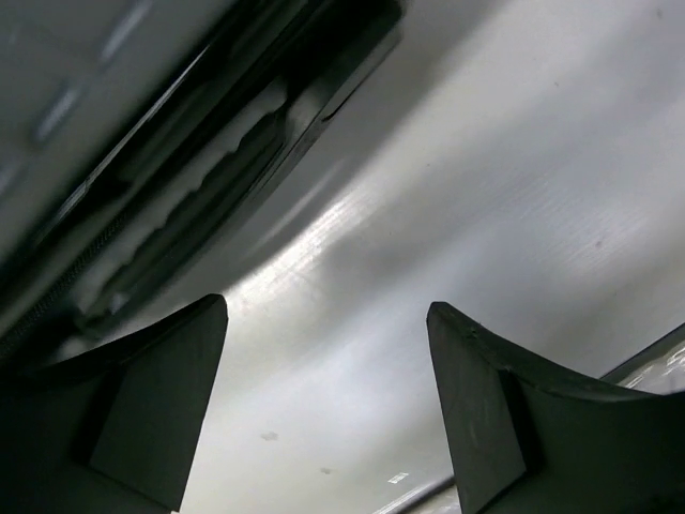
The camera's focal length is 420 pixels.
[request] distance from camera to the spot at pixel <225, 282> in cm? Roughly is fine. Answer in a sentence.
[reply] The distance between the lens and the spot at pixel <225, 282> is 25 cm.
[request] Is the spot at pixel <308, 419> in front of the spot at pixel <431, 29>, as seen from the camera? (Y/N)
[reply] N
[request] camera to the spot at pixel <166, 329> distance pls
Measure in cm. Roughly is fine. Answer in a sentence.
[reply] In this image, the depth of the spot at pixel <166, 329> is roughly 11 cm.
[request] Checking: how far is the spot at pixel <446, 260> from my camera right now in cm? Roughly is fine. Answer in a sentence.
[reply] Measured from the camera, the spot at pixel <446, 260> is 23 cm away.
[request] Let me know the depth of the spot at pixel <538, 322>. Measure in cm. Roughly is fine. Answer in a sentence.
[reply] From the viewpoint of this photo, the spot at pixel <538, 322> is 23 cm away.
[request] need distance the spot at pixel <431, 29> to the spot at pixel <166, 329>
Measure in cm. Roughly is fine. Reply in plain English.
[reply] Straight-line distance, the spot at pixel <431, 29> to the spot at pixel <166, 329>: 20 cm.
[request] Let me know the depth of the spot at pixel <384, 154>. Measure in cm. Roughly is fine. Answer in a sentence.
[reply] The depth at the spot at pixel <384, 154> is 23 cm.
